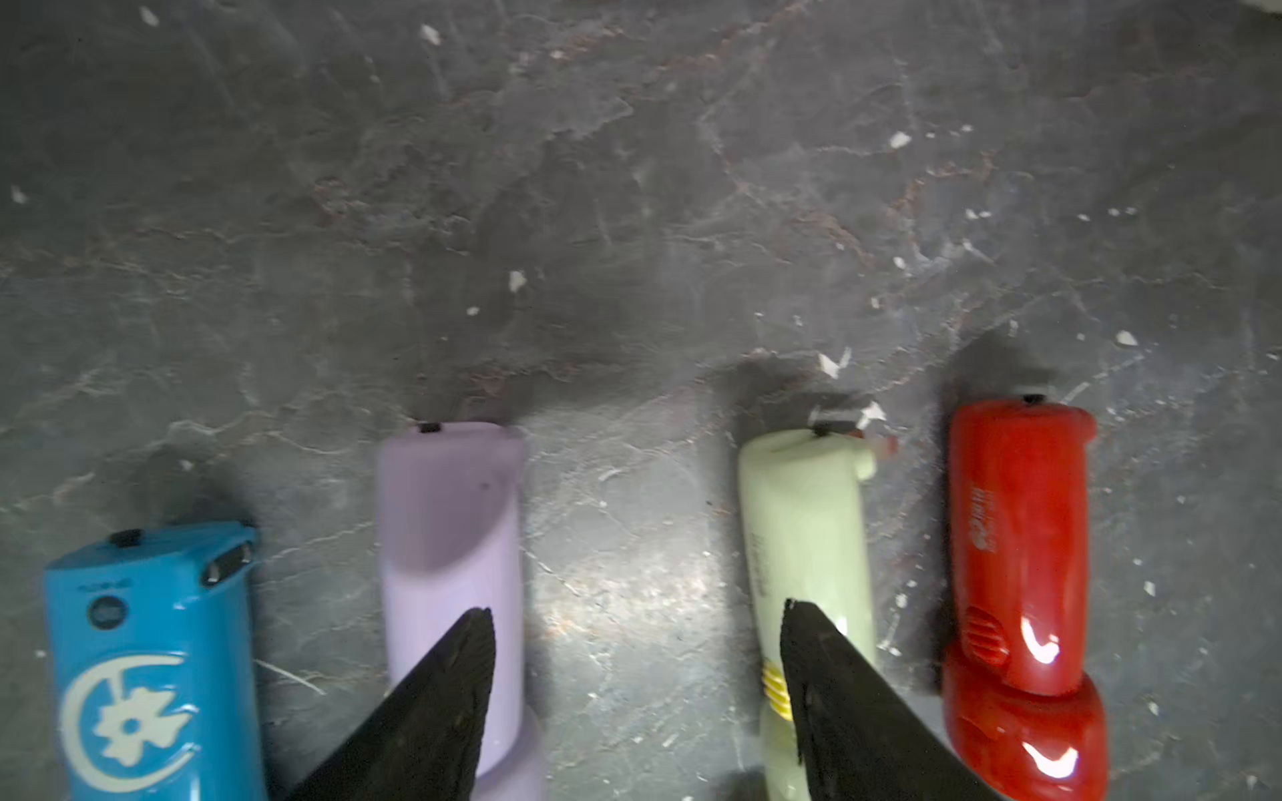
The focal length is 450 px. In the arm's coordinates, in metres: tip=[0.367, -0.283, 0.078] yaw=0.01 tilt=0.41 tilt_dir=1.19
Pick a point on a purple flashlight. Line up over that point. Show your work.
Purple flashlight: at (450, 525)
Where the gripper would land: (611, 521)
Offset right in the picture ≈ -0.047 m
Offset up in the picture ≈ 0.011 m
Picture right, in the arm's axes = (cos(yaw), sin(yaw)) = (cos(0.01), sin(0.01)) = (1.000, 0.010)
Picture up, in the arm's axes = (-sin(yaw), cos(yaw)) = (-0.010, 1.000)
Move = offset right · picture right + offset up · picture up = -0.047 · (1.000, 0.010) + 0.011 · (-0.010, 1.000) = (-0.047, 0.011) m
Target = tip + move = (0.367, -0.283) + (-0.047, 0.011) = (0.320, -0.272) m
Distance to move = √((-0.047)² + 0.011²) = 0.048 m
Lined up before moving (within 0.02 m)? 0.048 ≥ 0.02, so no
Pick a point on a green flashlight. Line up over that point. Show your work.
Green flashlight: at (803, 525)
Where the gripper would land: (611, 521)
Offset right in the picture ≈ 0.052 m
Offset up in the picture ≈ 0.008 m
Picture right, in the arm's axes = (cos(yaw), sin(yaw)) = (cos(0.01), sin(0.01)) = (1.000, 0.010)
Picture up, in the arm's axes = (-sin(yaw), cos(yaw)) = (-0.010, 1.000)
Move = offset right · picture right + offset up · picture up = 0.052 · (1.000, 0.010) + 0.008 · (-0.010, 1.000) = (0.052, 0.009) m
Target = tip + move = (0.367, -0.283) + (0.052, 0.009) = (0.419, -0.274) m
Distance to move = √(0.052² + 0.009²) = 0.053 m
Lined up before moving (within 0.02 m)? 0.053 ≥ 0.02, so no
